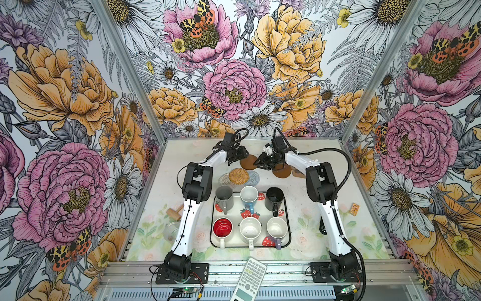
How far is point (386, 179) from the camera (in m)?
0.92
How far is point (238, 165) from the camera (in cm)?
110.5
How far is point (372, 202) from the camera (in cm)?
100.6
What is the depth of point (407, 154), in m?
0.80
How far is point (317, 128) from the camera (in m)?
1.24
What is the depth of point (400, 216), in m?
0.83
